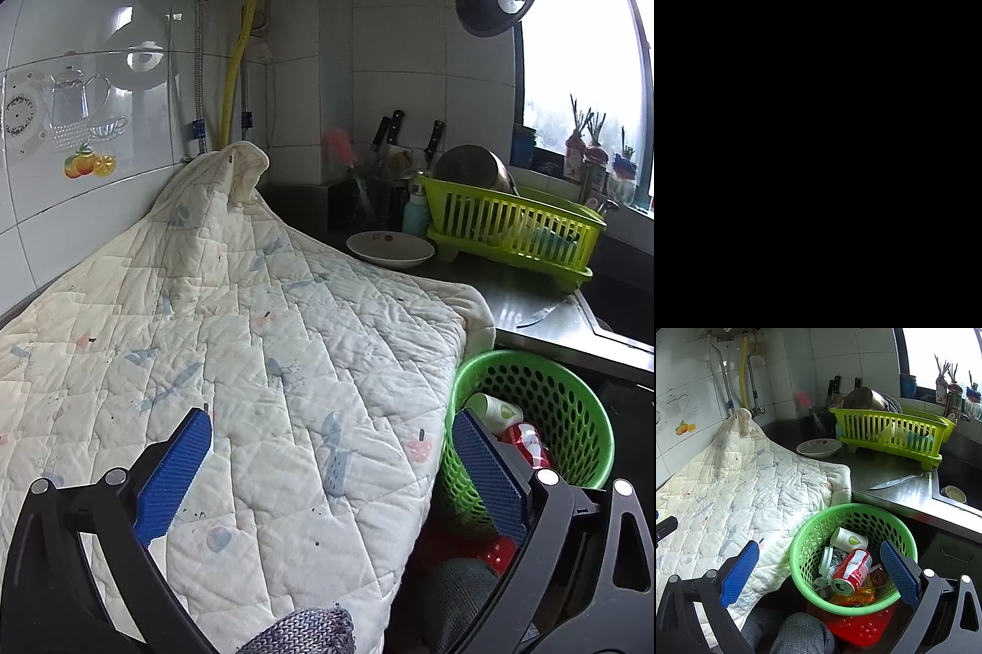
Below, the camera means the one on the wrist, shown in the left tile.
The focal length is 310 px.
Question: Along the viewing direction, how far away is the white quilted cloth @ (209,352)?
Answer: 37.5 cm.

Question: Estimate, in the real 3D scene, the distance from the white quilted cloth @ (209,352) to the spot at (536,307).
Answer: 54.9 cm.

Question: Compute the norm of the vector from the spot at (283,397) to the basket @ (582,402).
Answer: 44.2 cm.

Question: What depth would a depth sensor at the camera report for the basket @ (582,402)?
Answer: 34.9 cm.

Question: Quick one: the spot at (536,307) nearer the lens than the spot at (316,486)?
Answer: No.

Question: Compared with the spot at (576,257), is the spot at (214,149) farther from the camera?
Answer: Yes.

Question: How far is the spot at (283,397) from where the picture was taken?
Answer: 31.7 cm.

Question: Along the viewing direction, how far away is the spot at (482,378)?
Answer: 43.6 cm.

